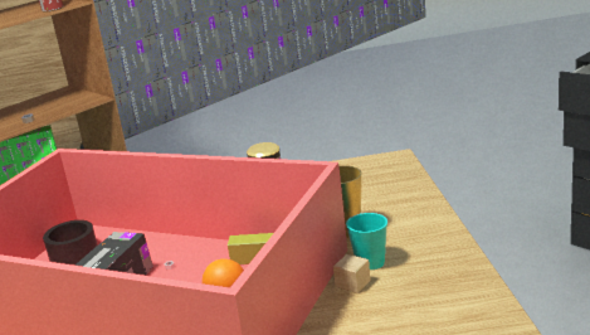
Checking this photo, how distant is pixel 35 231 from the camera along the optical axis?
139.9 centimetres

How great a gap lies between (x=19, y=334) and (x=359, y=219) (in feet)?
1.913

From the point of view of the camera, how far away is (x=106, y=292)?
0.997 meters

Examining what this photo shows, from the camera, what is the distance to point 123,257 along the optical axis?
1.230 metres

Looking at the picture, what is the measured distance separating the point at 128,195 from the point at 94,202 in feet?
0.303

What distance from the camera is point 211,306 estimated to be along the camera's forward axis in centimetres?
93.1

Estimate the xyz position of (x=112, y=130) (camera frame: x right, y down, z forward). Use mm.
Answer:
(-596, -121, 2363)

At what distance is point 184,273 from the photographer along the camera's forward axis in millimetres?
1289

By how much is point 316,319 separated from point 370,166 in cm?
55.4

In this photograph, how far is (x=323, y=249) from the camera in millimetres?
1197

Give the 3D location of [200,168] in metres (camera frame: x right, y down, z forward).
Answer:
(-0.172, 0.001, 1.337)

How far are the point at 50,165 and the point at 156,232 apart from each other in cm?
25.0

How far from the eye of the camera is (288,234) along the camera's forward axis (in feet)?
3.470

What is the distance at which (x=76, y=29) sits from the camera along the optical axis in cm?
229.3
